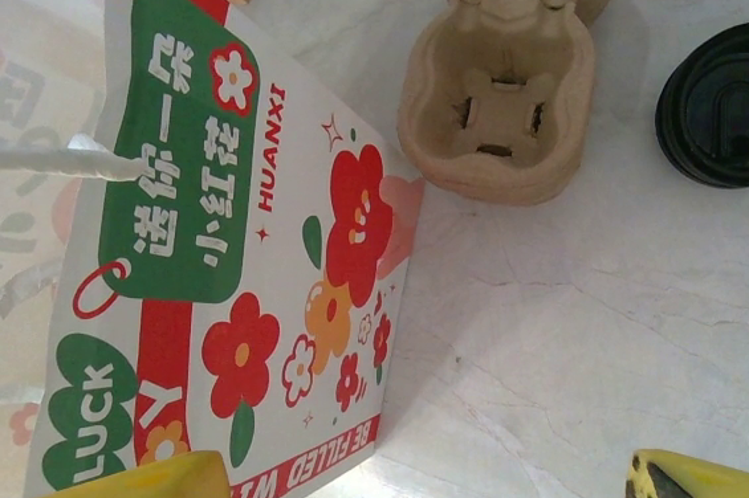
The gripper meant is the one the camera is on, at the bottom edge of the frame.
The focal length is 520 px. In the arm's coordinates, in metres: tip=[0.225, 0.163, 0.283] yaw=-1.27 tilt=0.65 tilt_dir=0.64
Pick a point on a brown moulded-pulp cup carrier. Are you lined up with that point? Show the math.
Brown moulded-pulp cup carrier: at (496, 101)
Going straight down, the gripper lands at: (525, 390)
Error right in the picture ≈ -0.007 m
Error up in the picture ≈ 0.183 m
Picture right, in the arm's axes = (cos(yaw), sin(yaw)) = (cos(-1.27), sin(-1.27)) = (0.296, -0.955)
Picture up, in the arm's axes = (-sin(yaw), cos(yaw)) = (0.955, 0.296)
Move = error right × picture right + error up × picture up = -0.007 × (0.296, -0.955) + 0.183 × (0.955, 0.296) = (0.173, 0.061) m
Goal = tip + move = (0.225, 0.163) + (0.173, 0.061) = (0.398, 0.224) m
Length of the move = √(0.173² + 0.061²) = 0.183 m
Lined up (within 0.02 m)? 0.183 ≥ 0.02, so no
